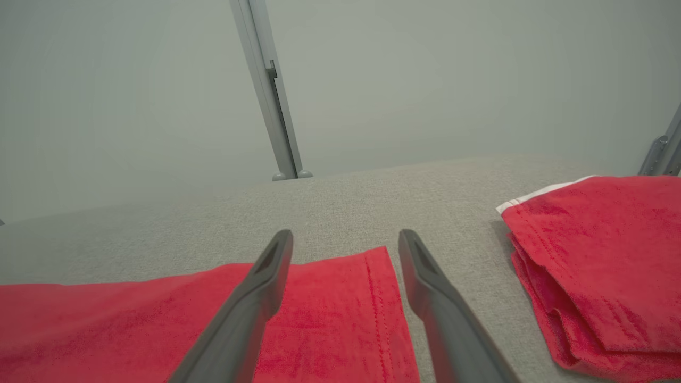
Compute the depth of point (151, 222) in camera coordinates.
1: 320 millimetres
2: 549 millimetres
3: 1614 millimetres
4: 941 millimetres
=> 1
Depth of point (306, 234) from the viewer?
1: 251 millimetres
2: 151 millimetres
=> 1
Which would the camera see as farther away: point (314, 336) or point (145, 93)?
1: point (145, 93)
2: point (314, 336)
=> 1
Give the depth of point (79, 127) relative to the camera.
1: 1370 millimetres
2: 2861 millimetres
3: 656 millimetres
=> 3
Find the depth of point (584, 96).
1: 172 millimetres
2: 317 millimetres
3: 93 millimetres
4: 586 millimetres
=> 4
I want to know how far point (423, 71) is from the camera.
1: 1444 millimetres
2: 577 millimetres
3: 913 millimetres
4: 2284 millimetres
=> 2
